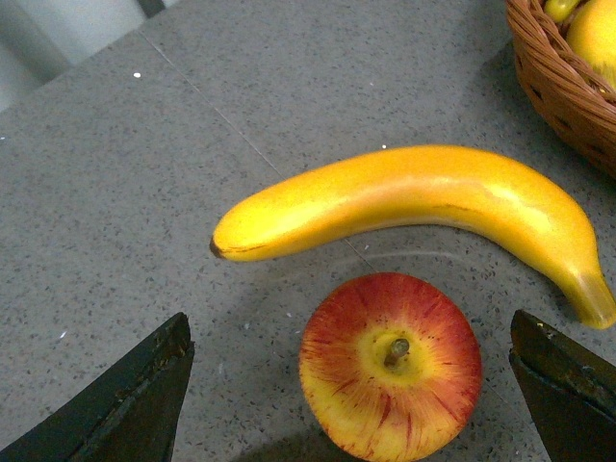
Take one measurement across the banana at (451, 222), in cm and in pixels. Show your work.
True size ≈ 15.6 cm
Opposite edges: (267, 188), (596, 249)
Apparent size = √((596 - 267)² + (249 - 188)²) = 335 px
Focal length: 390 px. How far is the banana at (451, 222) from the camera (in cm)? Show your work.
Depth = focal length × true size / apparent size = 390 × 15.6 / 335 = 18.2 cm
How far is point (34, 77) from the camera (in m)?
0.32
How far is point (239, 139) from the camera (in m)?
0.26
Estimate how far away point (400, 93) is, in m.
0.26
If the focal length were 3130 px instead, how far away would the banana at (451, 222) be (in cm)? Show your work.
Depth = focal length × true size / apparent size = 3130 × 15.6 / 335 = 145.8 cm
